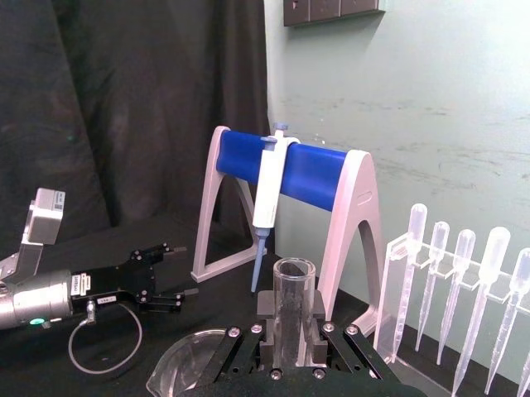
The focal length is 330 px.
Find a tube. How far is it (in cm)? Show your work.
Position in the image: (291, 351)
Endpoints: (275, 313), (312, 313)
Apparent size = 312 - 275 = 37 px
Physical size: about 1.6 cm
Distance from the camera = focal length * physical size / apparent size = 330 * 1.6 / 37 = 14.3 cm
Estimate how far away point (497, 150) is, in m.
0.593
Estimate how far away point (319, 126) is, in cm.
88.2
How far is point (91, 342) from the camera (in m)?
0.469
